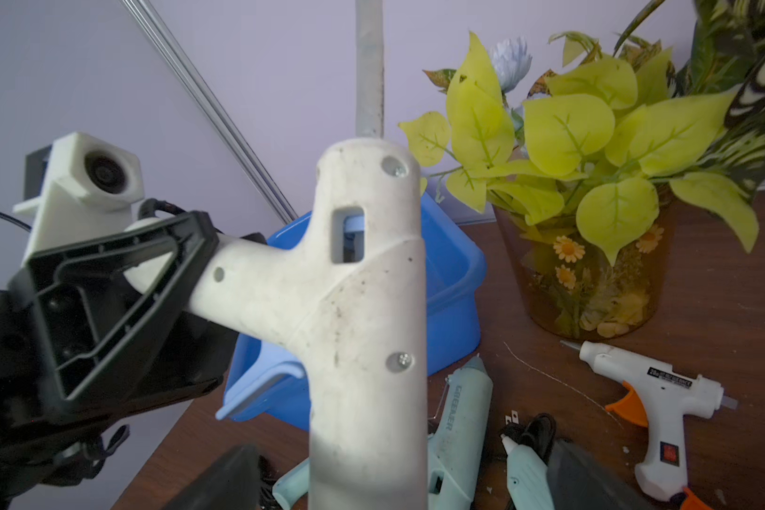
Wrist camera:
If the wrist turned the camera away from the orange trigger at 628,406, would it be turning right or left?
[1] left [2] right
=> [1] left
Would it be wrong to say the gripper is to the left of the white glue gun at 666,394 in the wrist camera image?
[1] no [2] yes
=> [1] no
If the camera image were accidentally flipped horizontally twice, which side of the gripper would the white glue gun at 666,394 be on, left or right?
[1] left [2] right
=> [2] right
